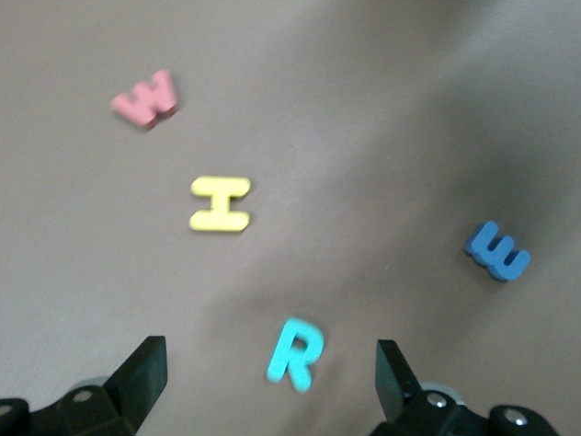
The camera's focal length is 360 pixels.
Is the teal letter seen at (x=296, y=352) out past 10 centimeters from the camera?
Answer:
Yep.
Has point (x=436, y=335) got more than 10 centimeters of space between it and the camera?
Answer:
Yep.
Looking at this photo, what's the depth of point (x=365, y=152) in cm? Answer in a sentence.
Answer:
Its depth is about 23.0 centimeters.
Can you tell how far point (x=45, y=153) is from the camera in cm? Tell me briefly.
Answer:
About 20.8 centimeters.
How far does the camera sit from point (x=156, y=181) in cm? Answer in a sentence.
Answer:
It's about 21.2 centimeters away.
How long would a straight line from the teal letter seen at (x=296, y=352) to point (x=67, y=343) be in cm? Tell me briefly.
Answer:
About 12.5 centimeters, straight-line.
